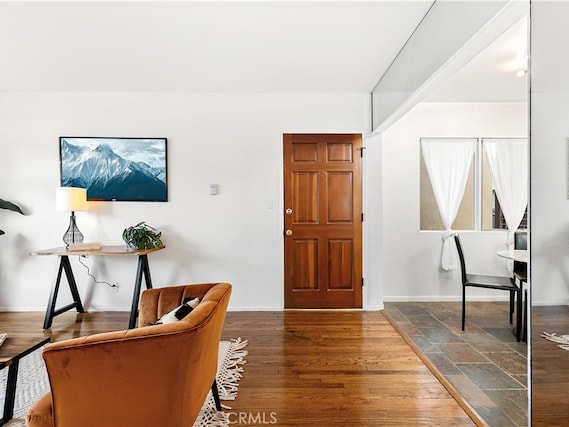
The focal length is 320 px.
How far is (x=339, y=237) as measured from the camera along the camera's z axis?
377 cm

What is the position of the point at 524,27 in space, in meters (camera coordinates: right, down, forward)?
(1.74, -1.35, 2.27)

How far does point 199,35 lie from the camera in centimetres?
251

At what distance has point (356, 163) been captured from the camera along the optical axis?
12.3 feet

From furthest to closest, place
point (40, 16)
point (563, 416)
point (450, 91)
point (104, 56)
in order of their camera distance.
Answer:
point (450, 91) > point (104, 56) > point (40, 16) > point (563, 416)

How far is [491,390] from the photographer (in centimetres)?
207

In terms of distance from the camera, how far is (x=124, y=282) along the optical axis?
3.83 meters

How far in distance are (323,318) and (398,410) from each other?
5.22 feet

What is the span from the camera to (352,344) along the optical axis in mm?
2833

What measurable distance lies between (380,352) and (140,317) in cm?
190

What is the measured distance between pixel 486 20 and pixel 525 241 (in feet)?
8.10

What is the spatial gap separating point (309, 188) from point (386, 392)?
226 cm

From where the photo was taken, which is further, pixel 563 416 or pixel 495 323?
pixel 495 323

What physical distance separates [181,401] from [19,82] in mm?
3911

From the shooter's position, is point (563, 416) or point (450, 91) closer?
point (563, 416)

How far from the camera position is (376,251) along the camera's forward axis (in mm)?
3736

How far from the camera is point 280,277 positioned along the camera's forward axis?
3783 mm

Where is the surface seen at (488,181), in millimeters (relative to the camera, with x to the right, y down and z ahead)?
(2579, -404, 3954)

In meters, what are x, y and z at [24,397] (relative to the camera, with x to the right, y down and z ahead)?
(-1.69, 1.20, 2.16)

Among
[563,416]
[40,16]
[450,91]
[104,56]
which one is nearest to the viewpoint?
[563,416]

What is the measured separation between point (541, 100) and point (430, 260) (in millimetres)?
3114

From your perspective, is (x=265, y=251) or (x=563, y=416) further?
(x=265, y=251)

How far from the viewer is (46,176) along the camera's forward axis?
382 centimetres
